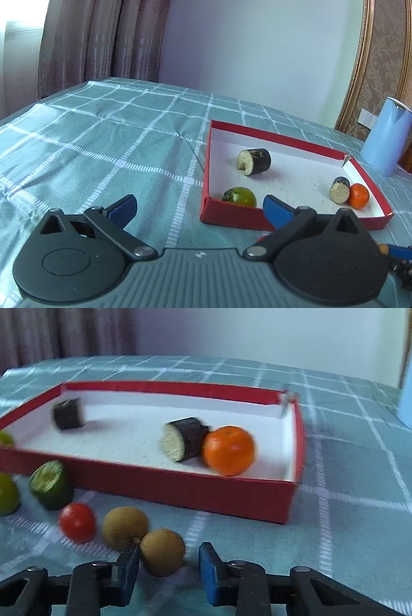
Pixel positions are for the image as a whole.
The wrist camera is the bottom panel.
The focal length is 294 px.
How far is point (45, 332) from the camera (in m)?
0.968
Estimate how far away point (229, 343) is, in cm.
111.6
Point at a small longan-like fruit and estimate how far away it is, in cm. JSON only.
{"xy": [163, 553], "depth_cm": 14.7}
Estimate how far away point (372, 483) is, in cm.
22.1
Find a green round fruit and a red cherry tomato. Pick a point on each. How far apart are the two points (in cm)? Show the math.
Green round fruit: at (0, 493), depth ≈ 19.7 cm
Red cherry tomato: at (77, 522), depth ≈ 17.8 cm
Difference in the image plane ≈ 7.3 cm
Depth difference = 19.7 - 17.8 = 1.9 cm
Distance = √(difference in the image plane² + depth difference²) = √(7.3² + 1.9²) = 7.5 cm
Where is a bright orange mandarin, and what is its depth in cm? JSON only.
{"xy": [229, 451], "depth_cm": 22.7}
